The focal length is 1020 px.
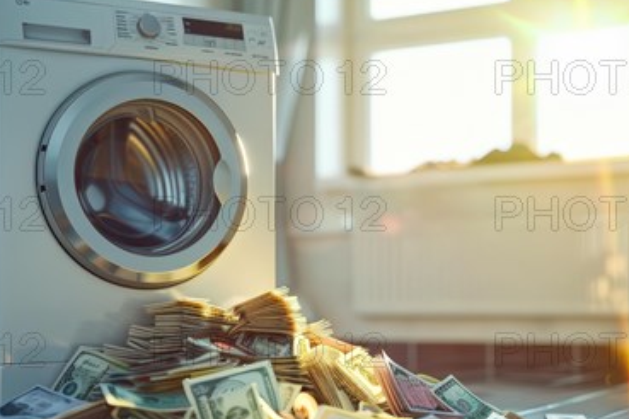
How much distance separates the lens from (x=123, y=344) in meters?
2.33

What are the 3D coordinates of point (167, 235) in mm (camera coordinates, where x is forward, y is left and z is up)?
(2445, 352, -64)

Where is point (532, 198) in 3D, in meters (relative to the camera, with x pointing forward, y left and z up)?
(4.08, -0.87, 0.04)

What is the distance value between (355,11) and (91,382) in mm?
2996

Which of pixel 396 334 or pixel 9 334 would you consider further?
pixel 396 334

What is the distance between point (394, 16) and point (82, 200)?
2637 mm

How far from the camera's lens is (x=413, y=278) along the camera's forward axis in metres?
4.25

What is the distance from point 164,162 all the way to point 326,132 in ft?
7.52

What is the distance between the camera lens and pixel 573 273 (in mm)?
3942

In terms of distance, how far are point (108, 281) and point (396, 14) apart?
269 centimetres

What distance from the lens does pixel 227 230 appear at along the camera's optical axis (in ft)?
8.11

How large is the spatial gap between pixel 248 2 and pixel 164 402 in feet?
10.6

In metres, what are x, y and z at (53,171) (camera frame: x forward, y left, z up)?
(2.22, 0.57, 0.08)

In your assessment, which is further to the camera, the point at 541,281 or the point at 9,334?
the point at 541,281

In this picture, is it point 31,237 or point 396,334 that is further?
point 396,334

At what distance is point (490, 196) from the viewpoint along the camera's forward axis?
4.20m

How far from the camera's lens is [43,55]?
2.28 metres

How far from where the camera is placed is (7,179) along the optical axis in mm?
2215

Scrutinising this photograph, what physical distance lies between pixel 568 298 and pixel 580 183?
459 millimetres

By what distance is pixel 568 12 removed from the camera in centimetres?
422

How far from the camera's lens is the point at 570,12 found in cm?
421
